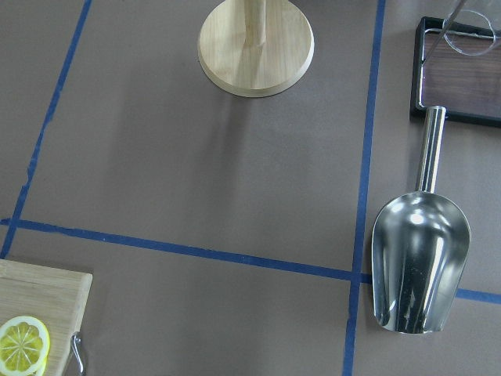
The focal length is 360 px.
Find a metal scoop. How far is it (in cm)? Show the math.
Location: (421, 230)
Endpoints: (381, 211), (469, 229)
Size in pixels = sqrt((469 - 381)^2 + (229 - 211)^2) = 90 px
Physical size ≈ 8.8 cm
Depth = focal length * physical size / size in pixels = 360 * 8.8 / 90 = 35.2 cm
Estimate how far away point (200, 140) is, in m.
0.447
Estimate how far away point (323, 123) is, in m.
0.448
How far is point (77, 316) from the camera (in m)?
0.388
